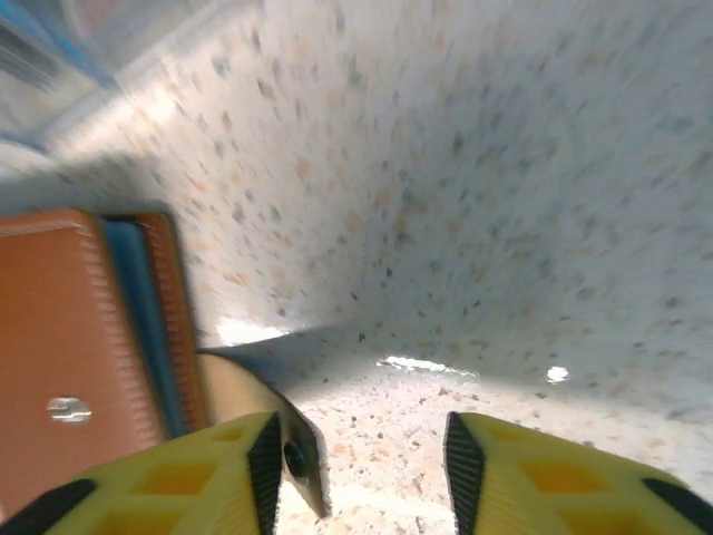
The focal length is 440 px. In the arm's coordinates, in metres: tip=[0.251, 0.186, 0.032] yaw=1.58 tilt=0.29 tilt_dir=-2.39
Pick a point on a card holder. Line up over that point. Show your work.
Card holder: at (79, 334)
Spot straight below the gripper: (381, 382)
Gap right in the image: about -0.072 m
Gap up in the image: about 0.016 m
Image right, in the arm's axes = (cos(yaw), sin(yaw)) = (cos(1.58), sin(1.58)) = (-0.009, 1.000)
Image up, in the arm's axes = (-sin(yaw), cos(yaw)) = (-1.000, -0.009)
Move = gap right * image right + gap up * image up = -0.072 * (-0.009, 1.000) + 0.016 * (-1.000, -0.009) = (-0.015, -0.072) m
Target = tip + move = (0.251, 0.186) + (-0.015, -0.072) = (0.236, 0.114) m
Length of the move = sqrt((-0.015)^2 + (-0.072)^2) = 0.074 m
Already lined up (within 0.02 m)? 0.074 >= 0.02, so no
